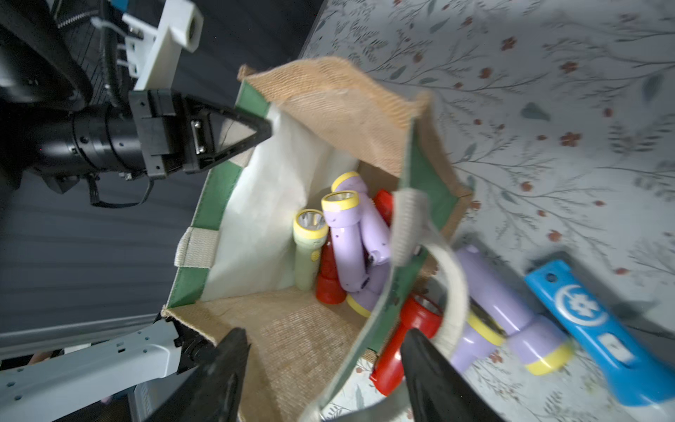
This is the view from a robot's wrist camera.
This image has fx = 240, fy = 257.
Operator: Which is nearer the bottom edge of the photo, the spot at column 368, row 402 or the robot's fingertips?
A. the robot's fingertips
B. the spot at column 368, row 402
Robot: B
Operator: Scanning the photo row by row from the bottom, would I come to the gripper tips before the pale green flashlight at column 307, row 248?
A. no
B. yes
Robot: B
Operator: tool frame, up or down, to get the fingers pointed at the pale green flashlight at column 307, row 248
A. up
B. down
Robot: B
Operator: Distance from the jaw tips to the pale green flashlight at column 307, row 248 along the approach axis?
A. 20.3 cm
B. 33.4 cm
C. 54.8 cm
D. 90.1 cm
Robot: A
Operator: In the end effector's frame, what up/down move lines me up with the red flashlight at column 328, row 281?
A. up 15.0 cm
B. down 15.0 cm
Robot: B
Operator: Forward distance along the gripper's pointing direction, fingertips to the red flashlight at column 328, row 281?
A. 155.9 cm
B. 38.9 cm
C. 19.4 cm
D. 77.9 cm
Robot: C
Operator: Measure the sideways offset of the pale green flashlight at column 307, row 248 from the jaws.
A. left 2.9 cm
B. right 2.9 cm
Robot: A
